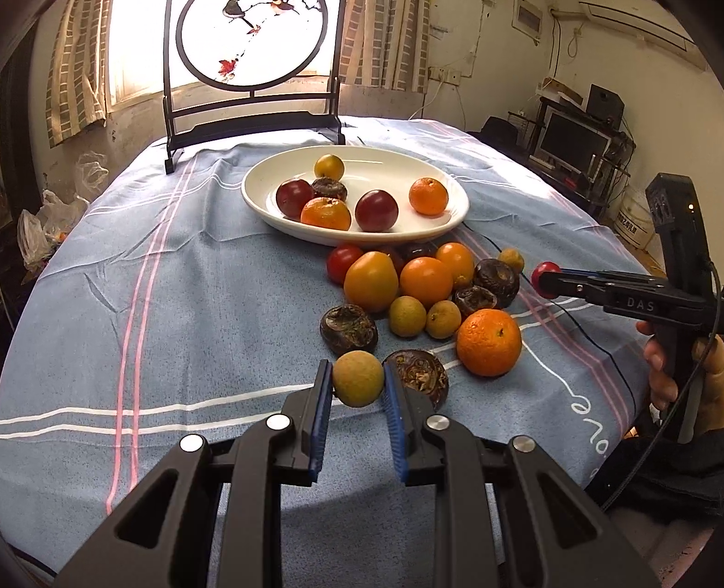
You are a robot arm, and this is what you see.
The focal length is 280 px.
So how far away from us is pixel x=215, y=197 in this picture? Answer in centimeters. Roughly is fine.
30
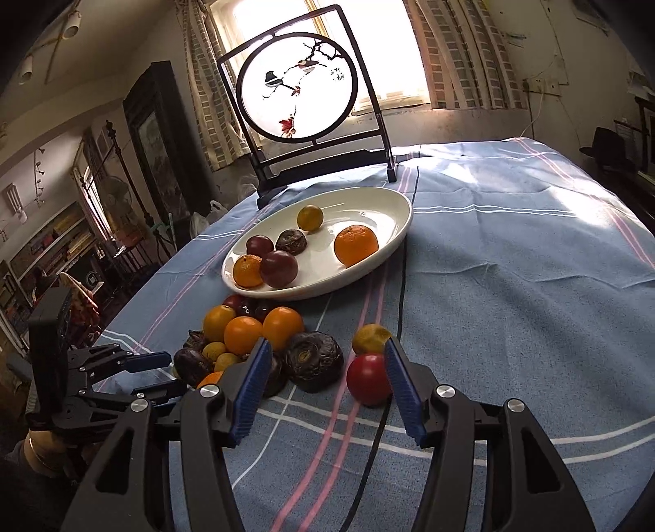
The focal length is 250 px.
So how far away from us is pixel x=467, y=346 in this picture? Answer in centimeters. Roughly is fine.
15
